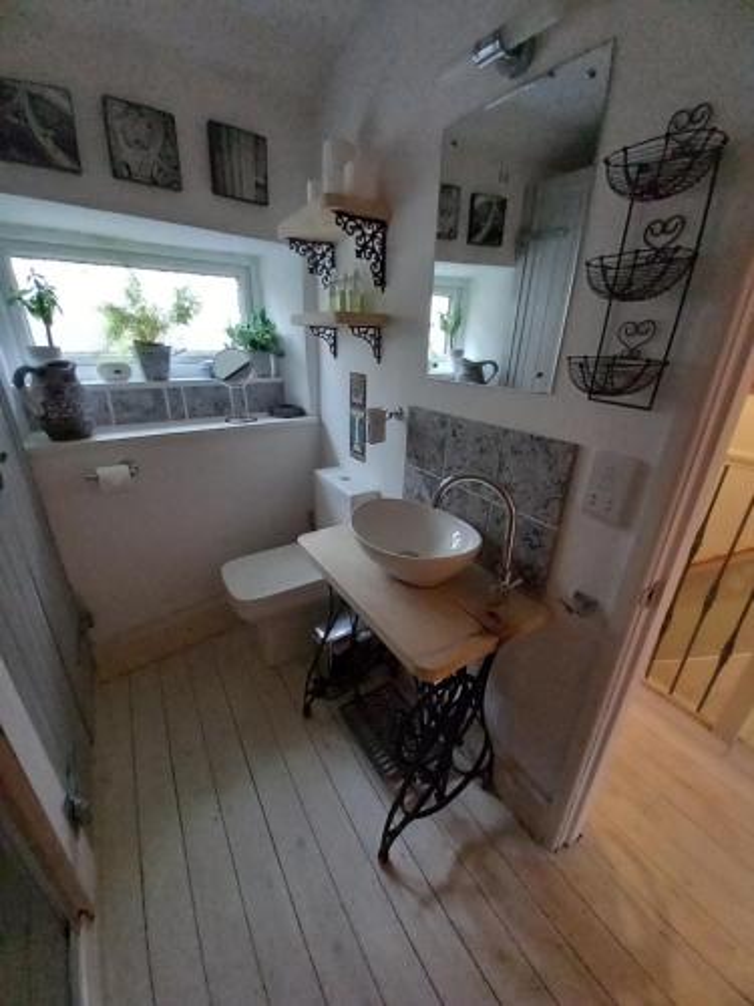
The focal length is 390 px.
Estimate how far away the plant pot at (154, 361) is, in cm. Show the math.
Edge pixels: (152, 342), (153, 381)
Real size: about 18.1 cm
Size in pixels = sqrt((153 - 152)^2 + (381 - 342)^2) = 39 px
Distance = focal length * real size / size in pixels = 390 * 18.1 / 39 = 181.0 cm
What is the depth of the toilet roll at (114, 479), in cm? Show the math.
Edge pixels: (95, 477), (133, 477)
Real size: about 14.9 cm
Size in pixels = 133 - 95 = 38 px
Distance = focal length * real size / size in pixels = 390 * 14.9 / 38 = 152.9 cm
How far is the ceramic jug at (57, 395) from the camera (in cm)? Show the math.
Edge pixels: (44, 362), (64, 442)
Real size: about 30.4 cm
Size in pixels = sqrt((64 - 44)^2 + (442 - 362)^2) = 82 px
Distance = focal length * real size / size in pixels = 390 * 30.4 / 82 = 144.6 cm
